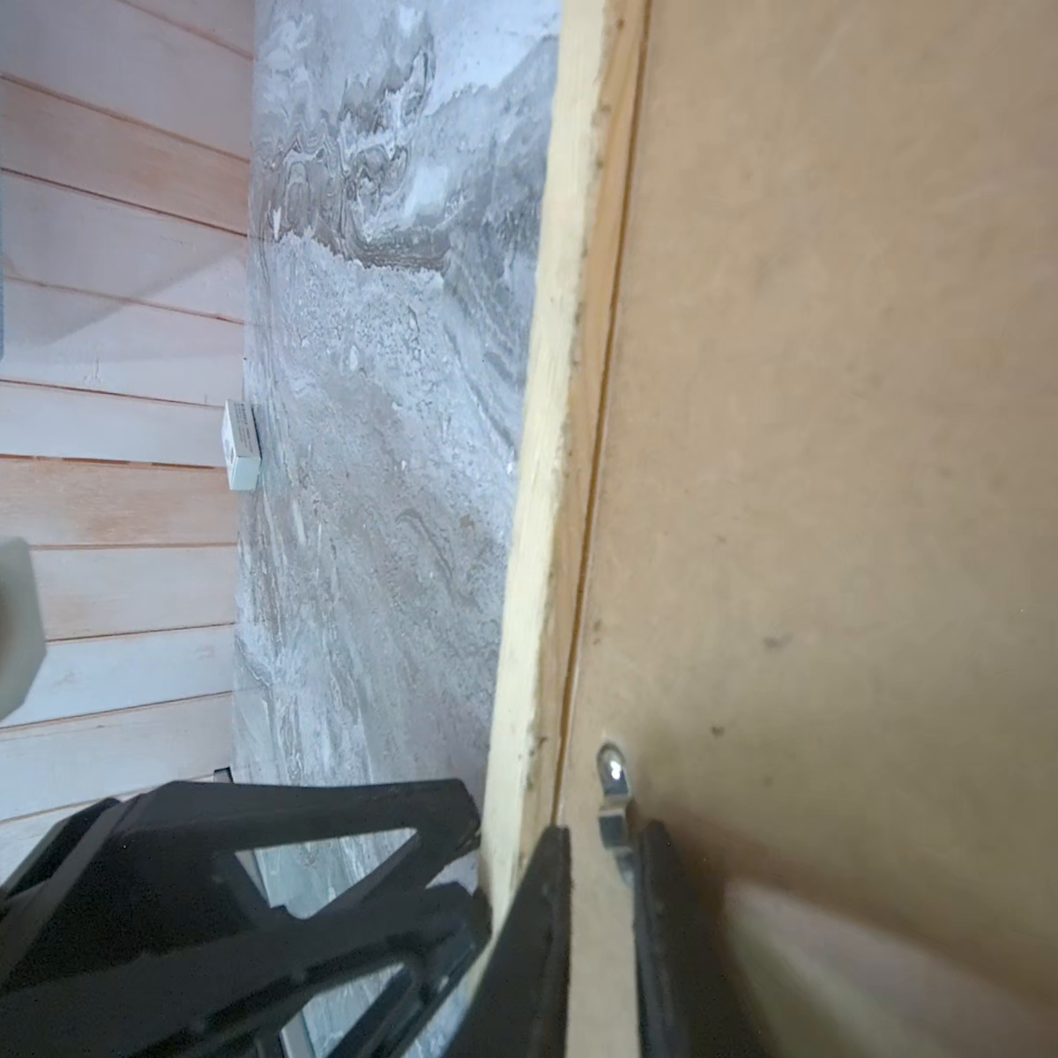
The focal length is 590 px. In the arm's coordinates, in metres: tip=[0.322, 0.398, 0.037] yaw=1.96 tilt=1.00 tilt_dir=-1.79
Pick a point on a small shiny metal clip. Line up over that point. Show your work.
Small shiny metal clip: pixel (613, 806)
Spot straight below the gripper: (628, 841)
Gap right in the image ≈ -0.005 m
Gap up in the image ≈ 0.003 m
Image right, in the arm's axes = (cos(yaw), sin(yaw)) = (cos(1.96), sin(1.96)) = (-0.379, 0.925)
Image up, in the arm's axes = (-sin(yaw), cos(yaw)) = (-0.925, -0.379)
Move = gap right * image right + gap up * image up = -0.005 * (-0.379, 0.925) + 0.003 * (-0.925, -0.379) = (-0.001, -0.006) m
Goal = tip + move = (0.322, 0.398) + (-0.001, -0.006) = (0.321, 0.392) m
Distance to move = sqrt((-0.001)^2 + (-0.006)^2) = 0.006 m
Lined up before the move (within 0.02 m)? 0.006 < 0.02, so yes
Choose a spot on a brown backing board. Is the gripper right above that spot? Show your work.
Brown backing board: pixel (1031, 458)
Spot straight below the gripper: (628, 841)
Gap right in the image ≈ 0.058 m
Gap up in the image ≈ 0.054 m
Image right, in the arm's axes = (cos(yaw), sin(yaw)) = (cos(1.96), sin(1.96)) = (-0.379, 0.925)
Image up, in the arm's axes = (-sin(yaw), cos(yaw)) = (-0.925, -0.379)
Move = gap right * image right + gap up * image up = 0.058 * (-0.379, 0.925) + 0.054 * (-0.925, -0.379) = (-0.072, 0.033) m
Goal = tip + move = (0.322, 0.398) + (-0.072, 0.033) = (0.250, 0.431) m
Distance to move = sqrt((-0.072)^2 + 0.033^2) = 0.079 m
Lined up (within 0.02 m)? 0.079 >= 0.02, so no
